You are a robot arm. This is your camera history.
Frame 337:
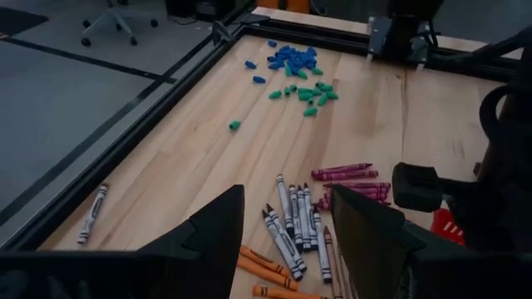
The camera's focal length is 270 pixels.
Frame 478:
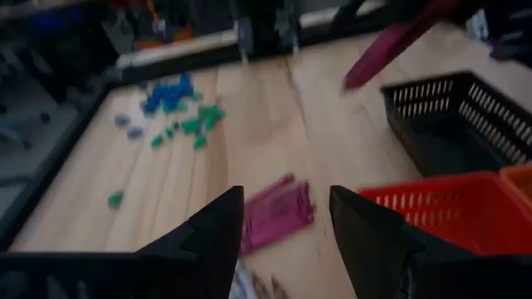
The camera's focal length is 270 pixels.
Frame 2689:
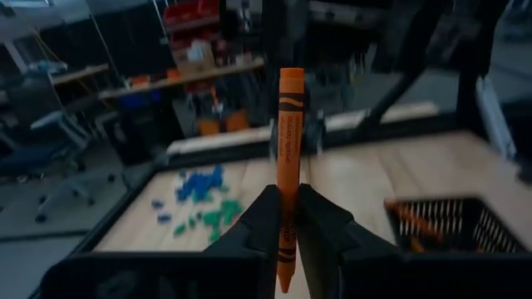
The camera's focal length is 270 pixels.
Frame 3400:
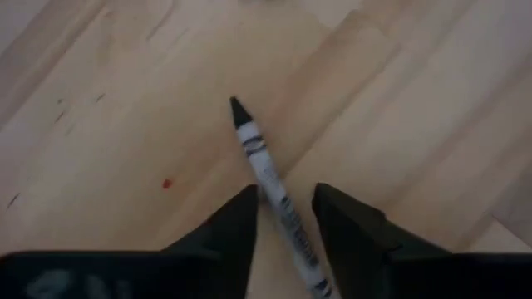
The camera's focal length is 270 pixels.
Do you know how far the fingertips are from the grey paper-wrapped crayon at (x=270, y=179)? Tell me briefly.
Close to 19mm.
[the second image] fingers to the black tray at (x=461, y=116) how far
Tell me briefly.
331mm.
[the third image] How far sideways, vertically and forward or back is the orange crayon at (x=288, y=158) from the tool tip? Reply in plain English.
2mm to the left, 19mm up and 2mm back to reach the orange crayon at (x=288, y=158).
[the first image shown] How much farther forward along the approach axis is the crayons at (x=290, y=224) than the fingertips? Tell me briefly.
177mm from the fingertips.
